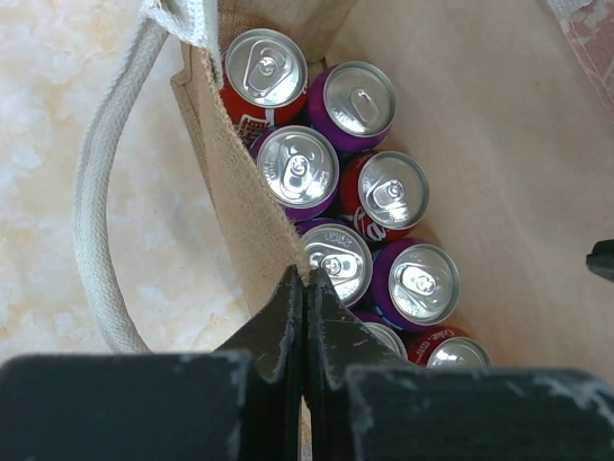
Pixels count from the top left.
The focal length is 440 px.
Depth reading at the point at (x=91, y=386)? Give it in centimetres. Tell me briefly.
3.3cm, roughly.
Tell me how far into the scene the point at (x=501, y=15) sits, measured from the camera. Give it in centimetres. Tell me briefly.
21.2cm, roughly.
As seen in the photo, which lies farther from the camera: the point at (x=188, y=343) or the point at (x=297, y=225)? Tell me briefly.
The point at (x=188, y=343) is deeper.
Pick the farther one: the point at (x=416, y=134) or the point at (x=446, y=36). Tell me briefly.
The point at (x=416, y=134) sits farther back.
